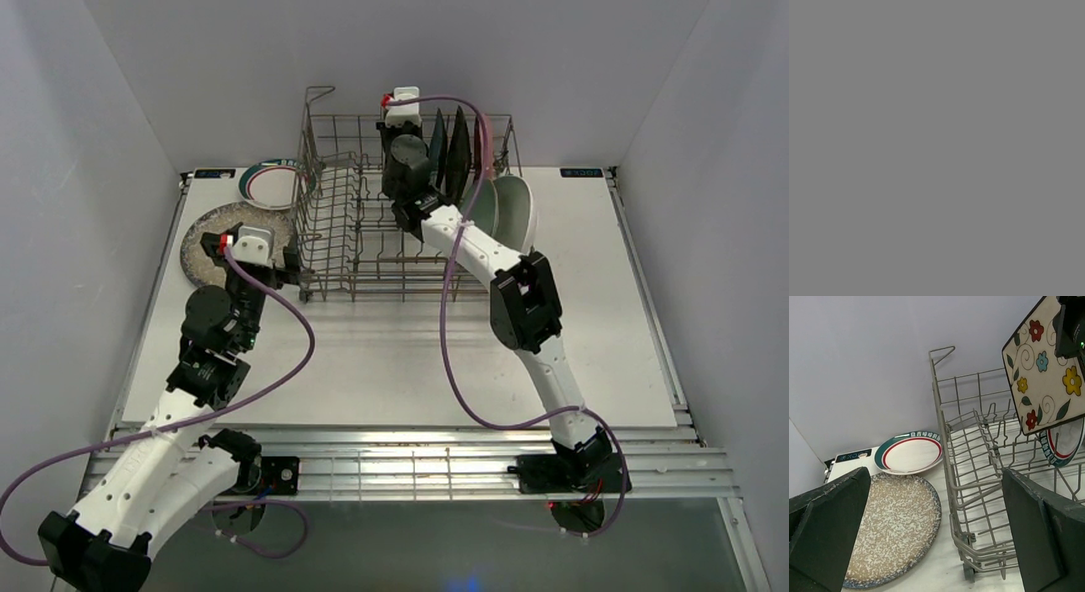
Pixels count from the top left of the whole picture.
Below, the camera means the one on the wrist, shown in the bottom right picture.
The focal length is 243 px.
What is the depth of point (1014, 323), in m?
0.561
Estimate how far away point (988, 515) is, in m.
0.471
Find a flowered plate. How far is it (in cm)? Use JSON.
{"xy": [1046, 364], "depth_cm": 43.0}
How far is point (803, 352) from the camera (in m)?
0.543
